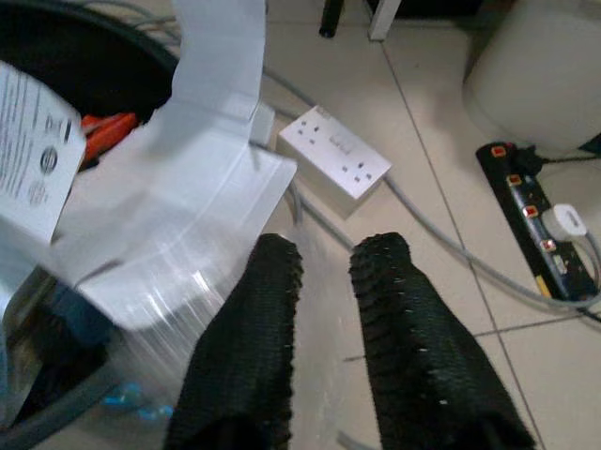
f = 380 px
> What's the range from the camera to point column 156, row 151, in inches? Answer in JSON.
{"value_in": 8}
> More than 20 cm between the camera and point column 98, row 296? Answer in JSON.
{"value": false}
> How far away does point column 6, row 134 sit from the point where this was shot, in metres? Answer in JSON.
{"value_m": 0.14}
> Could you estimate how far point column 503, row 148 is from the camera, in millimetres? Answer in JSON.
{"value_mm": 578}
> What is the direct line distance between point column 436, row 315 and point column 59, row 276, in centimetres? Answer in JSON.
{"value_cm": 13}
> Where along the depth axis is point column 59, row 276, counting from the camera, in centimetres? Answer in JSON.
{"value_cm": 14}
